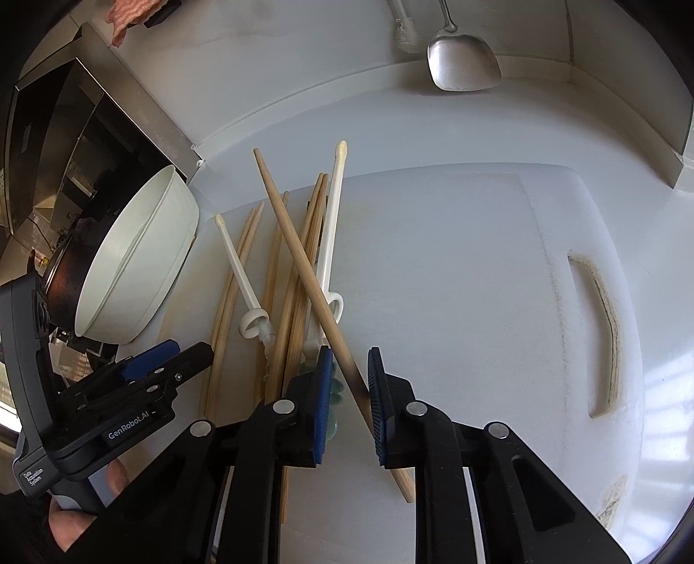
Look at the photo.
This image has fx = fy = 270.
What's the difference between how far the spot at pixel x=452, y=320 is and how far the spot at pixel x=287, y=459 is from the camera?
2.8 in

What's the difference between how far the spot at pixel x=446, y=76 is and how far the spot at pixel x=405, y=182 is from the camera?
1.8 in

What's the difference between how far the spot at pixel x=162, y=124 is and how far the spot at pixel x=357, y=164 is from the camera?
4.4 in

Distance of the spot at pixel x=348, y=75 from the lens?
12.3 in

